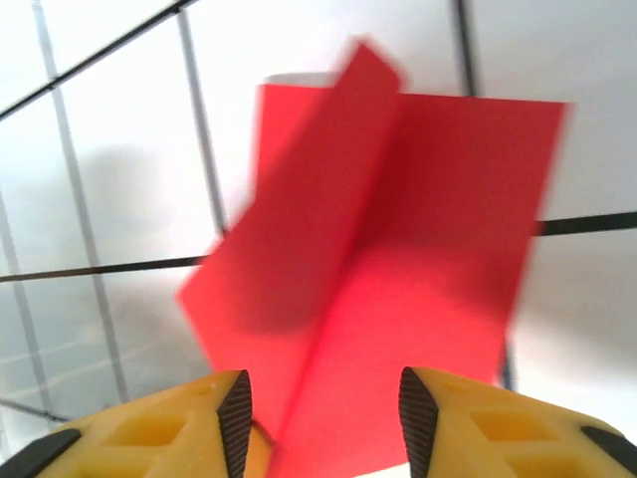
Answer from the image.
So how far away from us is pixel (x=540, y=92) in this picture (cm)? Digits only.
9.6
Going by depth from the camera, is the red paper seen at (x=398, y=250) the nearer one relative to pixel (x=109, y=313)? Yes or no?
Yes.
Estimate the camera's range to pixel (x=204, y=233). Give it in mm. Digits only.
164
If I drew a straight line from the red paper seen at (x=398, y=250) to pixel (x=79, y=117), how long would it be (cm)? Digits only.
17.7
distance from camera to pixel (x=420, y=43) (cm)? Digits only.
10.8
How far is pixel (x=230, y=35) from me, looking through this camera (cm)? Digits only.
14.0
